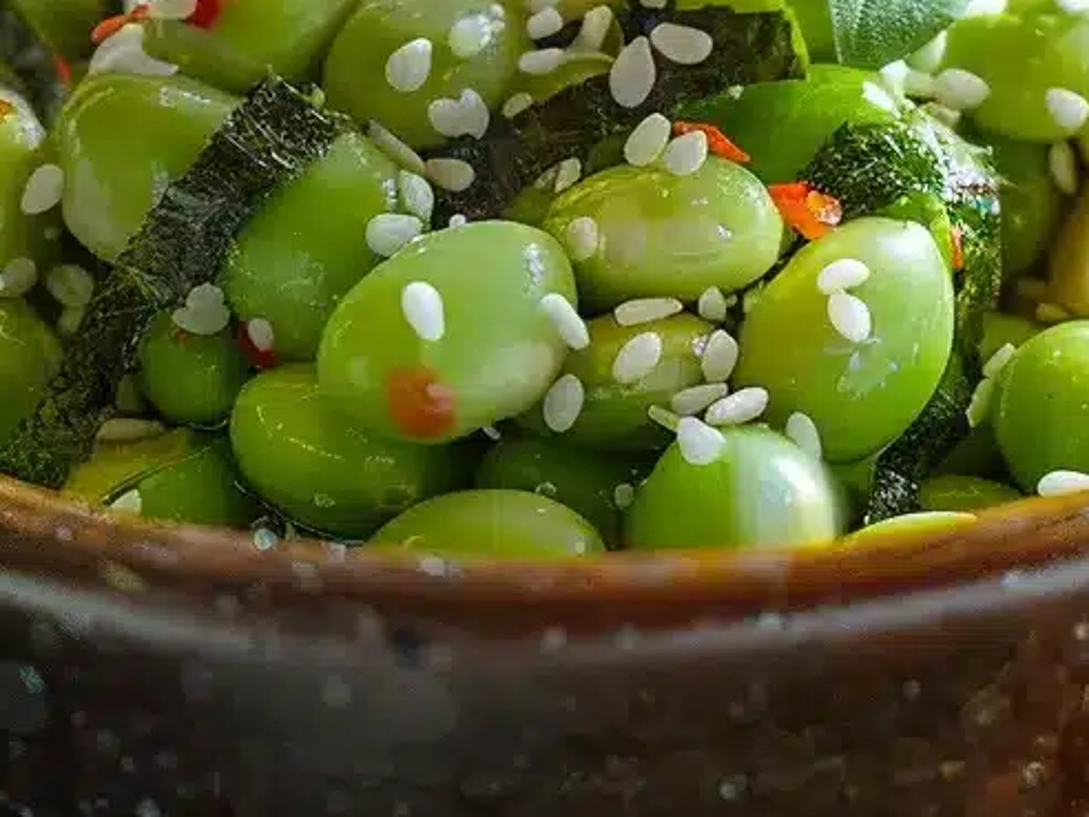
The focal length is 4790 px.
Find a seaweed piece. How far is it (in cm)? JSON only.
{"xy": [167, 269], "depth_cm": 24.7}
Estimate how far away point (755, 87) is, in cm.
25.5
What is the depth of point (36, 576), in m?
0.222
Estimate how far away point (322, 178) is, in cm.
24.7
